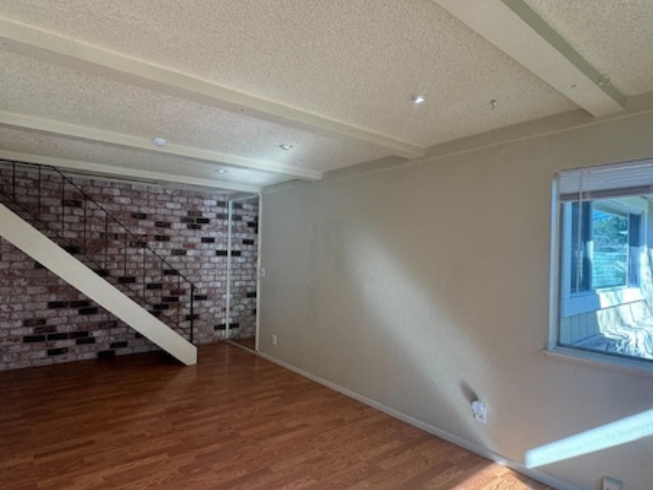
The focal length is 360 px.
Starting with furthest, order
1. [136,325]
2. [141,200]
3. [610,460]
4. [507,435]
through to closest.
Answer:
[141,200] > [136,325] > [507,435] > [610,460]

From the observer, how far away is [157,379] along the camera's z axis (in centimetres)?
397

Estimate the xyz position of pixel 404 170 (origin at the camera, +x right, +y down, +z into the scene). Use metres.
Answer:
(0.69, -0.68, 3.47)

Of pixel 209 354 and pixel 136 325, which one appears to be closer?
pixel 136 325

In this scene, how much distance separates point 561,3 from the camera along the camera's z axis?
4.83 feet

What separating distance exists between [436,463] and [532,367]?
963 mm

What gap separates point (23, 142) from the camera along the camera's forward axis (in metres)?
2.87

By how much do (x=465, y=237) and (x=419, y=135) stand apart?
881mm

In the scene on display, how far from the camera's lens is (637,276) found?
243 centimetres

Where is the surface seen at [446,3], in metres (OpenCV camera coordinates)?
(0.40, -0.82, 1.32)

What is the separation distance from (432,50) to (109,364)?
4954 millimetres

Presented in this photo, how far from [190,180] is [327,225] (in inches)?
73.4

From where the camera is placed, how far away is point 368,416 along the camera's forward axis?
11.2ft

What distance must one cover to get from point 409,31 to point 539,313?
2014mm

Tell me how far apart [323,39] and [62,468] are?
3.06m

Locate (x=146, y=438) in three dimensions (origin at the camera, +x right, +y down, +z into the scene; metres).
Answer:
(-1.45, 1.55, 2.66)

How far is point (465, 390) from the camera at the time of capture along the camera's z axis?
297 cm

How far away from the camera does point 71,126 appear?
2.49 m

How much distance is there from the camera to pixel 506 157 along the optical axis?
9.26 feet

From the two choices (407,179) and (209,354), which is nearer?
(407,179)

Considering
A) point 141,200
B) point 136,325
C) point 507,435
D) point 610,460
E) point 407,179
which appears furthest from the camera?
point 141,200

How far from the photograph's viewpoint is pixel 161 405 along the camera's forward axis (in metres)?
3.28
